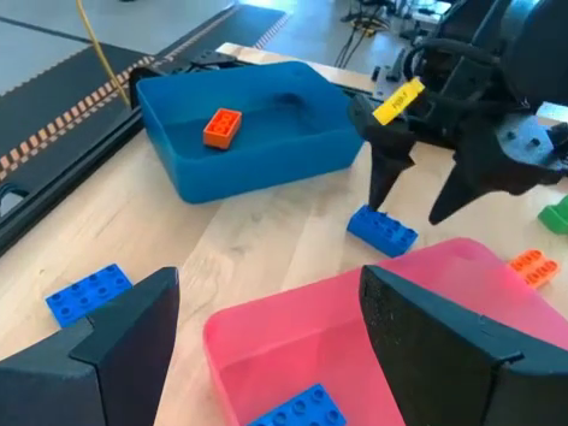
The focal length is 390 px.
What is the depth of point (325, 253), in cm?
39.8
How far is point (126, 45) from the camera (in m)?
2.801
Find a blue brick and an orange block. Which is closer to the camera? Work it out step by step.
Blue brick: at (87, 295), depth: about 31.8 cm
Orange block: at (223, 126), depth: about 50.2 cm
Depths: 31.8 < 50.2
Closer: blue brick
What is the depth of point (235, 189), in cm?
44.1
